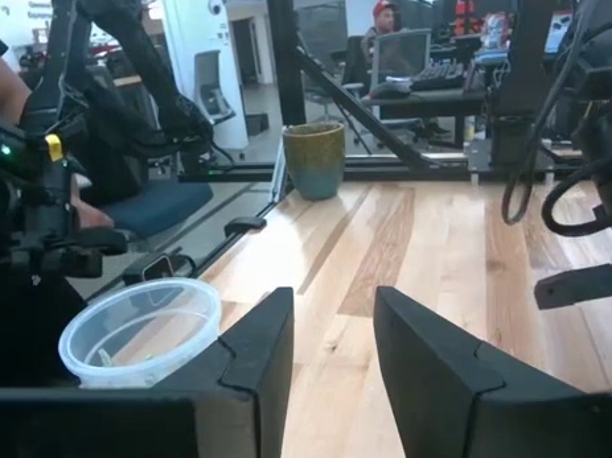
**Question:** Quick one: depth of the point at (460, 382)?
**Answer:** 6.1 centimetres

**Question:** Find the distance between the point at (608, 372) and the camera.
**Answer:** 31.2 centimetres

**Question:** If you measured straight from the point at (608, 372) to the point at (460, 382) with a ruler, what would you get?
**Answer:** 32.9 centimetres

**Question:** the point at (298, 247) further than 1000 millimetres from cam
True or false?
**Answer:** False

